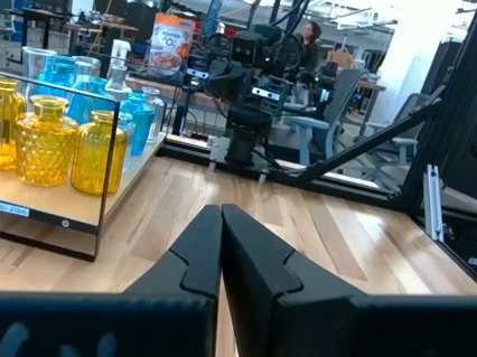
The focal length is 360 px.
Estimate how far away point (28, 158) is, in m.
0.431
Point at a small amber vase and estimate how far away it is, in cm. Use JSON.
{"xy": [0, 103], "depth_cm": 43.2}
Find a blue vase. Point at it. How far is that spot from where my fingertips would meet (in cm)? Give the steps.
Where the fingertips would meet: at (224, 222), depth ≈ 11.0 cm
Blue vase: at (134, 105), depth ≈ 59.2 cm
Ahead = object depth - fingertip depth = 59.2 - 11.0 = 48.2 cm
Right of the fingertips ≈ -10.1 cm
Down from the fingertips ≈ -10.5 cm
Total distance = √(ahead² + right² + down²) = √(48.2² + (-10.1)² + (-10.5)²) = 50.4 cm
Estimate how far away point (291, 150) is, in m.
2.233
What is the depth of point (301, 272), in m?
0.065
